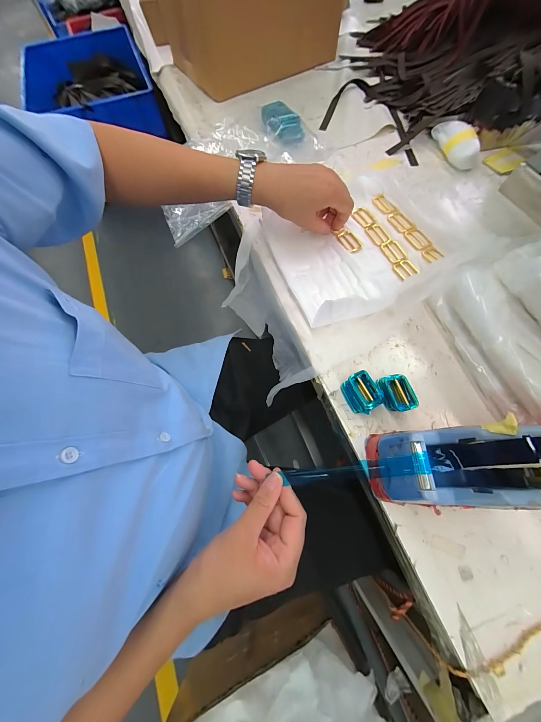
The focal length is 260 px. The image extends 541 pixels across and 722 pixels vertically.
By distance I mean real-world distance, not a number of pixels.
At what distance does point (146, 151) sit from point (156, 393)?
1.055 ft

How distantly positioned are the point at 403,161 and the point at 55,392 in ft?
2.264

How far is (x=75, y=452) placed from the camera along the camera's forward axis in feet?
0.598

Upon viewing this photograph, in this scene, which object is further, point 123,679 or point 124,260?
point 124,260

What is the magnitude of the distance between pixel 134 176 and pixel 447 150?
0.574m

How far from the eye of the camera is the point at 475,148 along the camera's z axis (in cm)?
48.4

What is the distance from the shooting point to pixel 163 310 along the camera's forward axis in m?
1.304

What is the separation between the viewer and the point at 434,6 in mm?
630

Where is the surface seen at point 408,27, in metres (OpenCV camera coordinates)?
(0.353, -0.849, 0.657)

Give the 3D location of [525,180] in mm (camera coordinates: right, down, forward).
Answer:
(437, -309, 441)

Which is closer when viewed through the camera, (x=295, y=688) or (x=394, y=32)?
(x=295, y=688)

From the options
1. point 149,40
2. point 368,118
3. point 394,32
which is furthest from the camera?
point 149,40

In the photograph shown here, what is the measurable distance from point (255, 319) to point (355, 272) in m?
0.203

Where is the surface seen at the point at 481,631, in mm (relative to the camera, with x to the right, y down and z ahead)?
(203, 260, 248)

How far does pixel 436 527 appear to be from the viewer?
28.6 cm

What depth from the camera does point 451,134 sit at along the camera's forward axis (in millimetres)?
513

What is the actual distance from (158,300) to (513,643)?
1.428 metres

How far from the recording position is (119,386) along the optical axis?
224 mm

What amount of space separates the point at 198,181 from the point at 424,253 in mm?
371

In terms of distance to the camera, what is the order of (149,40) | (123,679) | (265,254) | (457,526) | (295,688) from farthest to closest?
1. (149,40)
2. (295,688)
3. (265,254)
4. (457,526)
5. (123,679)

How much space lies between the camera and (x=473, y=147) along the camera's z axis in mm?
484

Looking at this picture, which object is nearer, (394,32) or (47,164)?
(47,164)

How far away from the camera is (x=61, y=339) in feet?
0.642
